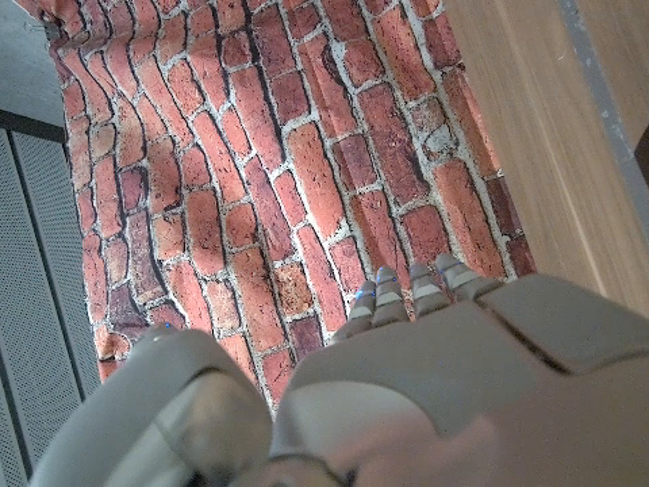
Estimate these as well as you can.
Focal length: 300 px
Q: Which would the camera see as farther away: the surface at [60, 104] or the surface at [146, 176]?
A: surface at [60, 104]
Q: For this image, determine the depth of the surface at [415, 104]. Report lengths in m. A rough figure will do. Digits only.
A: 0.50
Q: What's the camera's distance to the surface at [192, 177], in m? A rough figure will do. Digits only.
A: 0.66
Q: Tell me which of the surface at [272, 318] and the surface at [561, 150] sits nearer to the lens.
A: surface at [561, 150]
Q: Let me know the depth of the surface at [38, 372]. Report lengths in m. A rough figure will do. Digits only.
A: 1.06
